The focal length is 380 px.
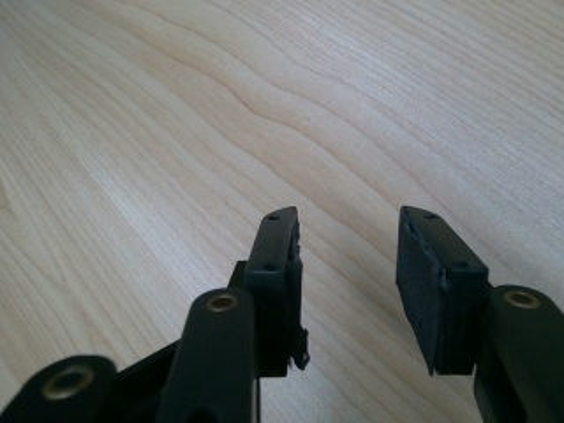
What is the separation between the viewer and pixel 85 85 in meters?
0.19

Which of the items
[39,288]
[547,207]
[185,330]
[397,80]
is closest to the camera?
[185,330]

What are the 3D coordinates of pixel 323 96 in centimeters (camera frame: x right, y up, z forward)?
(1.7, 4.7, 15.4)

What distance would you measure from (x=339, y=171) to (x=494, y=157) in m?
0.06

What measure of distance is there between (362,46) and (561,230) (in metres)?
0.10

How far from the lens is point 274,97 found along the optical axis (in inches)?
6.29

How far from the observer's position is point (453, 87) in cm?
14.0

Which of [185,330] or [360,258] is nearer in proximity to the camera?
[185,330]

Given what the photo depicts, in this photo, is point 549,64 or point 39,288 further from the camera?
point 39,288

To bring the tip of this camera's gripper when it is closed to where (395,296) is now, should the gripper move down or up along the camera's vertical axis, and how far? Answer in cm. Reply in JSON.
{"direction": "down", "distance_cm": 2.3}

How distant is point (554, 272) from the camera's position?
0.12 m

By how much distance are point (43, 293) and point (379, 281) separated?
0.14 m

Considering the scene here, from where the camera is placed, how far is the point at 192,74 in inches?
6.81

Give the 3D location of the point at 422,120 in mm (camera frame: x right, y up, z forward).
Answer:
(53, 35, 141)

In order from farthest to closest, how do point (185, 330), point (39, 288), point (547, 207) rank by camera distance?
1. point (39, 288)
2. point (547, 207)
3. point (185, 330)

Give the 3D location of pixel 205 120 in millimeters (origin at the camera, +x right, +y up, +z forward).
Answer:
(-32, 39, 166)

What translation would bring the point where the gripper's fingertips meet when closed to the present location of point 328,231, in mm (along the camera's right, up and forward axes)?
(-1, -1, 31)

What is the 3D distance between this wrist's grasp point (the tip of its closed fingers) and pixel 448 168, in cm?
5.3

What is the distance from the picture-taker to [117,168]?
0.566ft

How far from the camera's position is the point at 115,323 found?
15.7cm

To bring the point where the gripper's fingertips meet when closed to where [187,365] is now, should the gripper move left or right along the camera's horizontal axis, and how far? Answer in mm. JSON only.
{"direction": "left", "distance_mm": 33}

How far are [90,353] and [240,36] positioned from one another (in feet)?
0.48

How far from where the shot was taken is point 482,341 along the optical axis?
68mm

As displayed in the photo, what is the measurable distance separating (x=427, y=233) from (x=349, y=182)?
6.5 centimetres

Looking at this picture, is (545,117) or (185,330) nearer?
(185,330)

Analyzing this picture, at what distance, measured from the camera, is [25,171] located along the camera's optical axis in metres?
0.19
